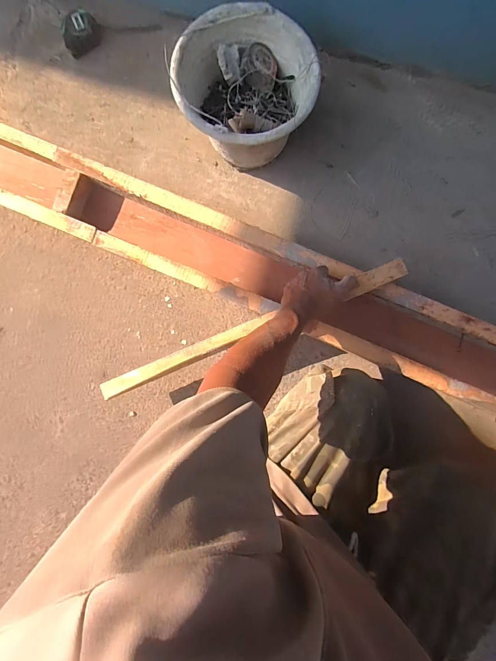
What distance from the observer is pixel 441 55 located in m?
0.67

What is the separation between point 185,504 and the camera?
154mm

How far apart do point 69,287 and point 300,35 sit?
26.09 inches

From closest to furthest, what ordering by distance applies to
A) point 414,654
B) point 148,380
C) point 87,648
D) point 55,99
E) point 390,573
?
point 87,648 < point 414,654 < point 390,573 < point 148,380 < point 55,99

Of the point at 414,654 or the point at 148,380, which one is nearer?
the point at 414,654

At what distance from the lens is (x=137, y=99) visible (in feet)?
2.46

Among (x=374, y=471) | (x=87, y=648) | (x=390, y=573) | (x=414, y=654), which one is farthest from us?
(x=374, y=471)

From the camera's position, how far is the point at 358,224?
718mm

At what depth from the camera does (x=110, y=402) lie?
724 mm

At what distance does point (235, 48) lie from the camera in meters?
0.60

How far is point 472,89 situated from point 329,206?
376 millimetres

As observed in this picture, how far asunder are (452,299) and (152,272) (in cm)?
65.9

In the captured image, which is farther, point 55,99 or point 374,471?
point 55,99

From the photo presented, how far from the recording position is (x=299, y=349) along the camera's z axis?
70.4cm

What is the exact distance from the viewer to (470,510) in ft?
1.60

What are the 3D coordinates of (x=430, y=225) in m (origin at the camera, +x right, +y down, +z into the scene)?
(0.391, -0.225, 0.700)

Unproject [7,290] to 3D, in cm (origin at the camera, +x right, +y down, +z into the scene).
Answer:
(-54.3, -9.1, 73.6)

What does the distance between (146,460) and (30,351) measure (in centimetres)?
67.5

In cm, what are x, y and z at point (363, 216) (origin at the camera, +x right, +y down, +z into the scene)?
(25.4, -25.0, 71.6)

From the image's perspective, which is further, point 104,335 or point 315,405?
point 104,335

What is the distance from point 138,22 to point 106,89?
0.16m

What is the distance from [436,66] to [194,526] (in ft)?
3.04

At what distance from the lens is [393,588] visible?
0.42 m
